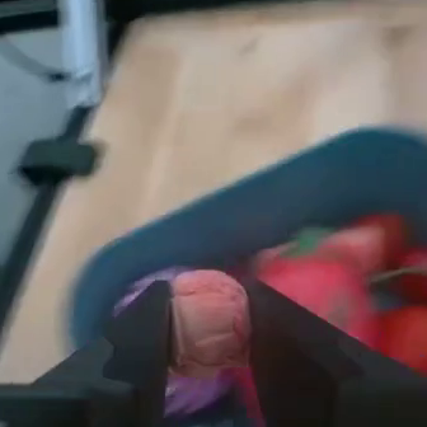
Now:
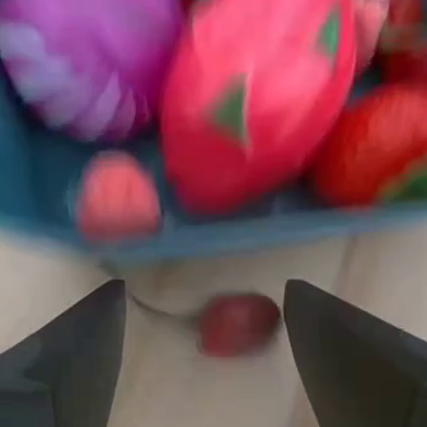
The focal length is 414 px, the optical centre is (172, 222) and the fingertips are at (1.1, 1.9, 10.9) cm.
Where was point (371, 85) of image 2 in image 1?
[391, 301]
